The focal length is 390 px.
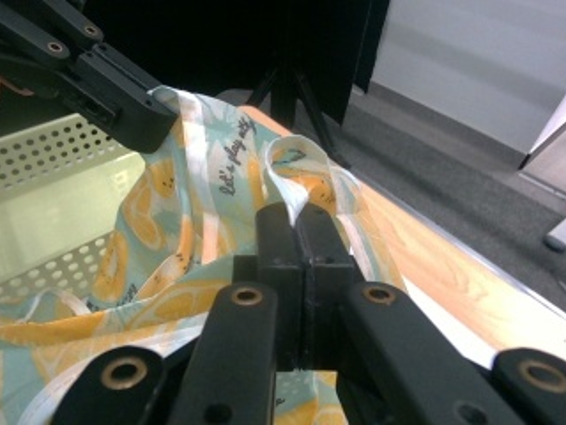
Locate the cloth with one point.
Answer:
(190, 222)

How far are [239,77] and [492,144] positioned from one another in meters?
1.024

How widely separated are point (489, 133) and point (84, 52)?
1703mm

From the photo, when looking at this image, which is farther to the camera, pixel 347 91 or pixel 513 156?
pixel 513 156

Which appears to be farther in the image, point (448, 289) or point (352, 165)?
point (352, 165)

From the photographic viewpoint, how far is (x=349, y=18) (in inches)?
47.75

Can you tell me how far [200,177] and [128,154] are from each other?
1.450 feet

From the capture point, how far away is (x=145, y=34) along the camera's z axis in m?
1.053

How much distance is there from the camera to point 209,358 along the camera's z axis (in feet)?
0.179

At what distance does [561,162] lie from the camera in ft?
5.269

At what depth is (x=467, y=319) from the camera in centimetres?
41.1

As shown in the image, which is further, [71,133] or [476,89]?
[476,89]

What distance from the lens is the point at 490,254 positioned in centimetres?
126.6

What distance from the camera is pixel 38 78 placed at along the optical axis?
0.131 m

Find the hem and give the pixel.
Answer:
(289, 177)

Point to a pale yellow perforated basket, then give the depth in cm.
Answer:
[13,213], 44.5 cm

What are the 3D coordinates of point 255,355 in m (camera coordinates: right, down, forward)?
(-0.004, 0.021, 0.056)

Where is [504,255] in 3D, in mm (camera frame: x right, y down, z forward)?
(699, 137, 1267)

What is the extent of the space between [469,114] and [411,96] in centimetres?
26.4

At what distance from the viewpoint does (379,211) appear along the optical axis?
1.667 feet
